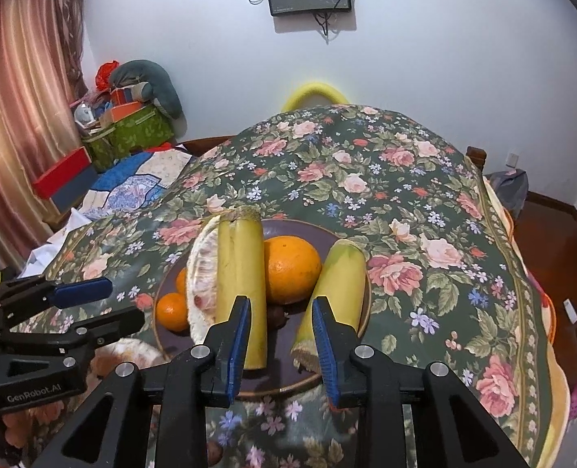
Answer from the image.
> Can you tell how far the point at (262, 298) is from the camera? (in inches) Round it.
It's roughly 6 in from the lens.
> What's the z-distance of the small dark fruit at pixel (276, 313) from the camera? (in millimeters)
193 mm or so.
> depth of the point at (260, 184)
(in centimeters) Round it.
It's 38 cm away.
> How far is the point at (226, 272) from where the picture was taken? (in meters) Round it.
I'd say 0.16 m.
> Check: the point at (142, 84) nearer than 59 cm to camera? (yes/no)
no
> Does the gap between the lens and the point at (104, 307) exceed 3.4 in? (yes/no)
yes
